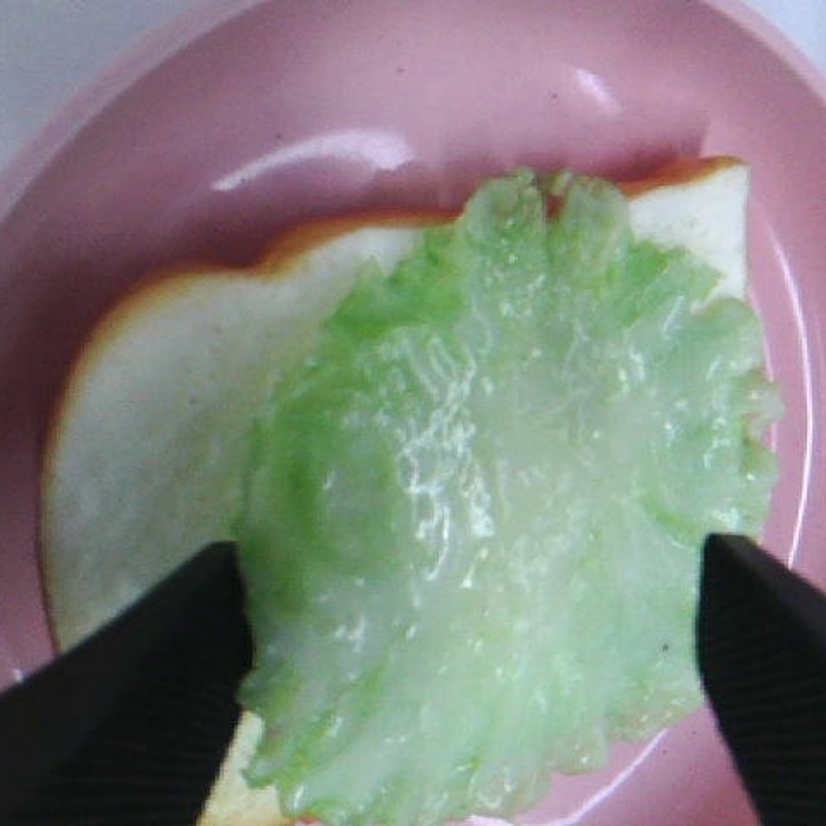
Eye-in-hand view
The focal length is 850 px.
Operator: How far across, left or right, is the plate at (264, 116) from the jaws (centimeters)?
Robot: left by 3.2 cm
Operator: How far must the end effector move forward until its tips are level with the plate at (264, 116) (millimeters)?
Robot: 36 mm
